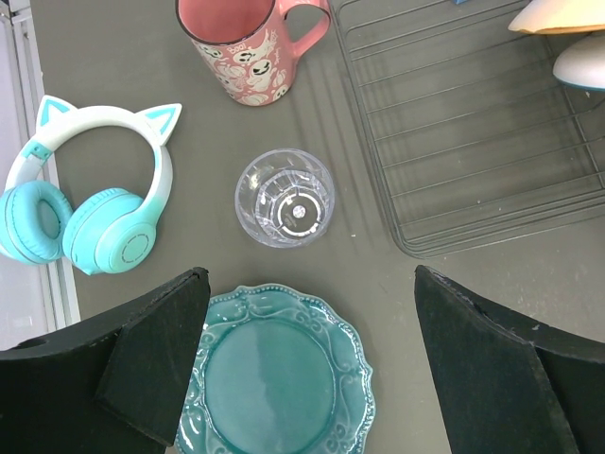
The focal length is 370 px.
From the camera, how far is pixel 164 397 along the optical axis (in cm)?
10.6

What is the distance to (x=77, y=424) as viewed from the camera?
0.069m

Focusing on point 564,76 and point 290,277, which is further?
point 290,277

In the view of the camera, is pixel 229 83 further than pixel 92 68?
No

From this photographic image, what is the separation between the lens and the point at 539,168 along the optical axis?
1.205 feet

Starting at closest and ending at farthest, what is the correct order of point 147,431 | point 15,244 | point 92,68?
1. point 147,431
2. point 15,244
3. point 92,68

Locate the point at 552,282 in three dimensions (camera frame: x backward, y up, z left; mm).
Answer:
(-352, -53, -236)

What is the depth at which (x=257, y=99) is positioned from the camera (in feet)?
1.290

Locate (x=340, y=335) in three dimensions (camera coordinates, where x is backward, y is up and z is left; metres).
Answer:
(-0.348, -0.102, -0.031)

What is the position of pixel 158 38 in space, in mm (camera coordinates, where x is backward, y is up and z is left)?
(-445, 230, 181)

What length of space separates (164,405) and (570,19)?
359 mm

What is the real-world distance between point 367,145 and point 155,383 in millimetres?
338

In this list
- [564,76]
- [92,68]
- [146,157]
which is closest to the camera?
[564,76]

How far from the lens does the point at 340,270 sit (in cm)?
37.9

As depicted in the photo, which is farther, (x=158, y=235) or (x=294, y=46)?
(x=158, y=235)

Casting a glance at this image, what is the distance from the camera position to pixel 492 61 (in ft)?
1.272

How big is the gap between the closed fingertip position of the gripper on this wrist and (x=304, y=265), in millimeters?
236

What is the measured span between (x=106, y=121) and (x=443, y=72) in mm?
381

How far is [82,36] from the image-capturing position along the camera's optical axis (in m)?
0.460

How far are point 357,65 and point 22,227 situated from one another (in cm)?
38.0

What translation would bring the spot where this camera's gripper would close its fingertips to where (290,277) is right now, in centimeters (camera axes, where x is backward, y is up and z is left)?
(-23.6, -3.3, 1.8)

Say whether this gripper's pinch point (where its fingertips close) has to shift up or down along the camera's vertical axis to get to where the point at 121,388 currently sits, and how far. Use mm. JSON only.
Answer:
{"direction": "down", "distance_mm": 17}

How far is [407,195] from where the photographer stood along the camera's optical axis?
0.381 m

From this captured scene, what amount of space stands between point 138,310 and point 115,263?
293mm

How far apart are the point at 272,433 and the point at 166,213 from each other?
256mm

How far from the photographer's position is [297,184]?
15.06 inches

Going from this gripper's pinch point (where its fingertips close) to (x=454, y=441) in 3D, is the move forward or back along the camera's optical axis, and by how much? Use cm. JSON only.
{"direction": "back", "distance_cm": 4.2}
